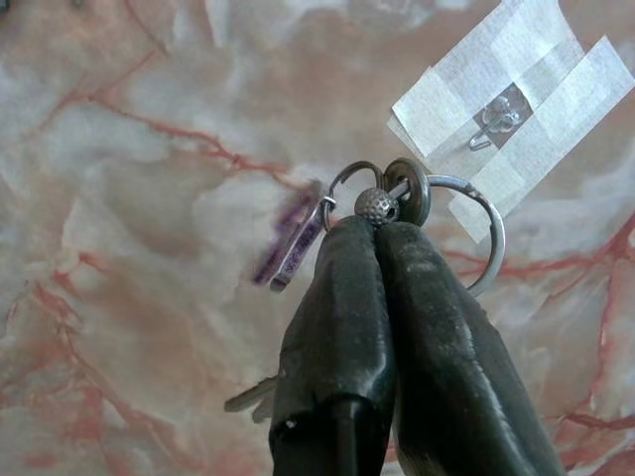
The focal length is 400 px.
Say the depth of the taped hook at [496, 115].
About 20.9 centimeters from the camera.
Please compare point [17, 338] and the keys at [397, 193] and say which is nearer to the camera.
I'd say the keys at [397, 193].
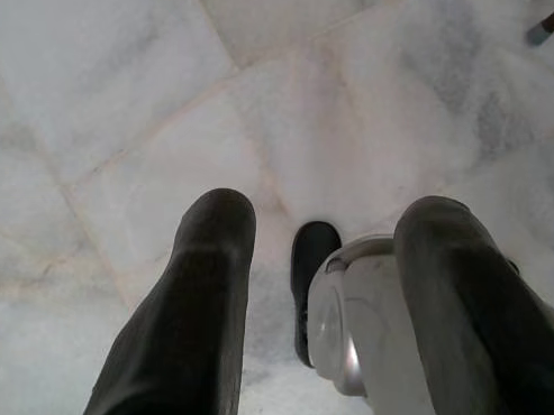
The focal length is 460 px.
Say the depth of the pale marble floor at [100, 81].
About 63.4 centimeters from the camera.
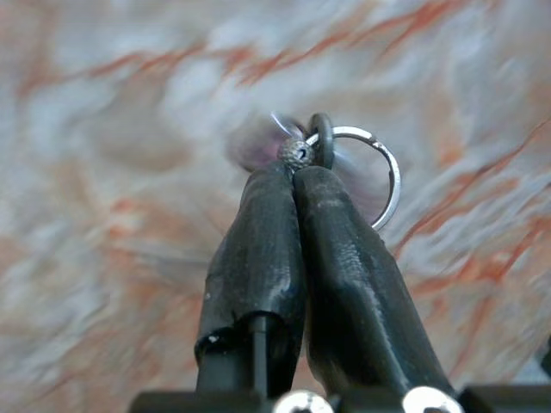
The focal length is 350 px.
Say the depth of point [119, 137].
About 21.8 centimeters from the camera.
